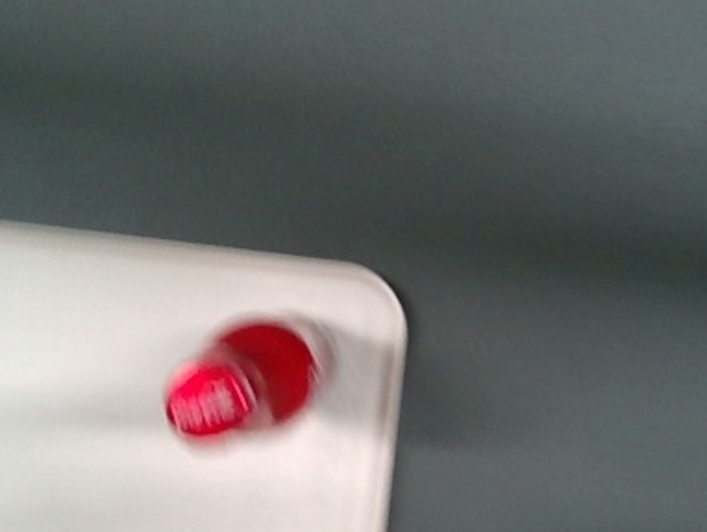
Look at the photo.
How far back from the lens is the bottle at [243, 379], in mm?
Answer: 306
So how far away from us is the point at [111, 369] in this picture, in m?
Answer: 0.420
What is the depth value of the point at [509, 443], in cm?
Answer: 40.8
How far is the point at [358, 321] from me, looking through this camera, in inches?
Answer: 16.4
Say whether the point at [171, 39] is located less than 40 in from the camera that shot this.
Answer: Yes
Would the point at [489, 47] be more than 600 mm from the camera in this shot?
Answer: No
